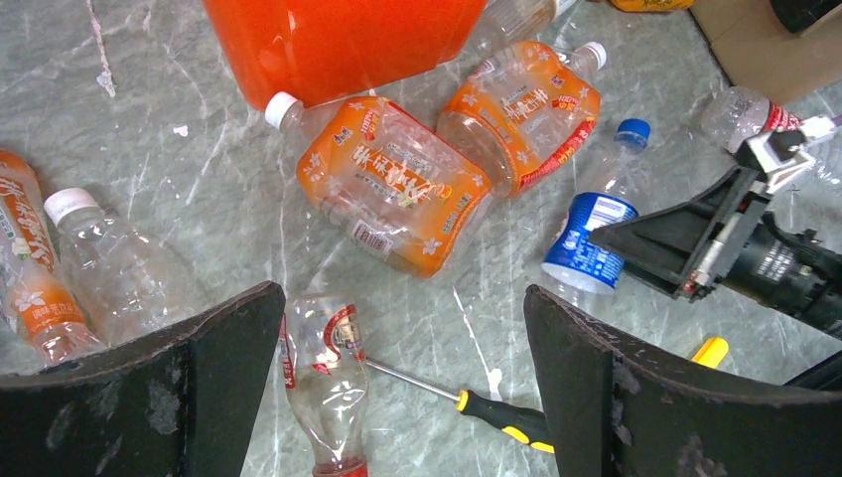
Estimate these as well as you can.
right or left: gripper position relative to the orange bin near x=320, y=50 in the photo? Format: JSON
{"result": "right"}
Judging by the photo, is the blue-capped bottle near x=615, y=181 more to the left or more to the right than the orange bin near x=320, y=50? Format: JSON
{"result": "right"}
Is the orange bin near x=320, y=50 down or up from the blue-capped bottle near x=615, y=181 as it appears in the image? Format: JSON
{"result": "up"}
